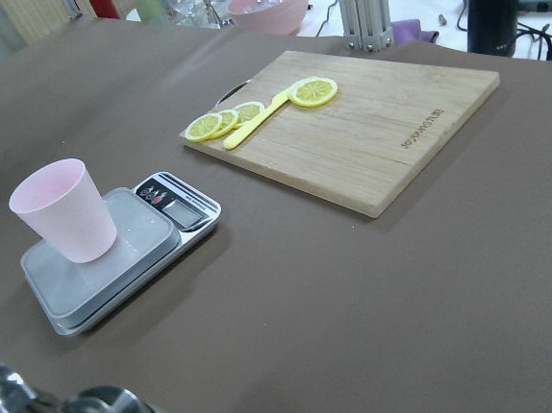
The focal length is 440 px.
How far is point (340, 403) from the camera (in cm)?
30.8
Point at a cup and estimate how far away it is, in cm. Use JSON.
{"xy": [55, 204], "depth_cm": 38.4}
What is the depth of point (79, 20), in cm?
145.6
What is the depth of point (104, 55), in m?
1.083
